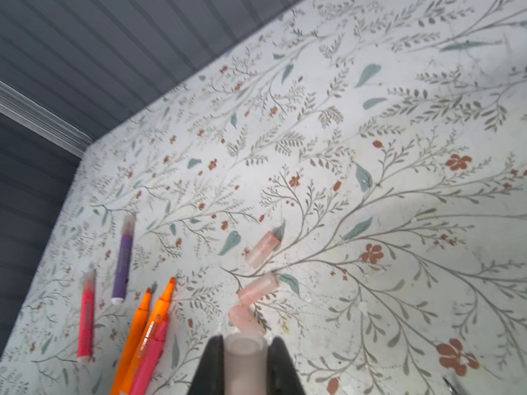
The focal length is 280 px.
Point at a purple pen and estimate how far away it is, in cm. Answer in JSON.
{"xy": [121, 262], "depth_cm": 40.7}
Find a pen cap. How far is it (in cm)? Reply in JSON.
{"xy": [245, 382], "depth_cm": 8.2}
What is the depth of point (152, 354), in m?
0.296
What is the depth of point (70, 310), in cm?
46.2
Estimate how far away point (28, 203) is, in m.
0.680
